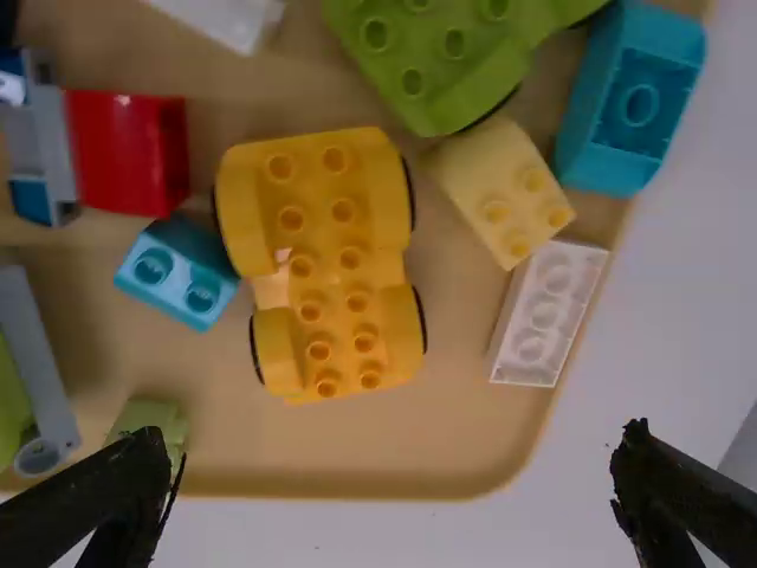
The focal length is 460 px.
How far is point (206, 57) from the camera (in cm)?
14.4
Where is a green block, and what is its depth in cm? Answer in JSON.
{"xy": [445, 59], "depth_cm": 13.4}
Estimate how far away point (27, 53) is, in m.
0.123
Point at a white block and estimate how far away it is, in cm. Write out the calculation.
Location: (550, 292)
Edges: (513, 384), (570, 242)
Size in pixels = √((570 - 513)² + (384 - 242)²) = 153 px
True size ≈ 6.4 cm
Distance = focal length × true size / size in pixels = 460 × 6.4 / 153 = 19.2 cm
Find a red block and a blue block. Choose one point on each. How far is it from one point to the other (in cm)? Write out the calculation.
Red block: pixel (130, 153), depth ≈ 12.9 cm
Blue block: pixel (642, 64), depth ≈ 14.7 cm
Offset across the image ≈ 15.8 cm
Depth offset = 14.7 - 12.9 = 1.8 cm
Straight-line distance = √(offset across the image² + depth offset²) = √(15.8² + 1.8²) = 15.9 cm
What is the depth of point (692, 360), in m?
0.234
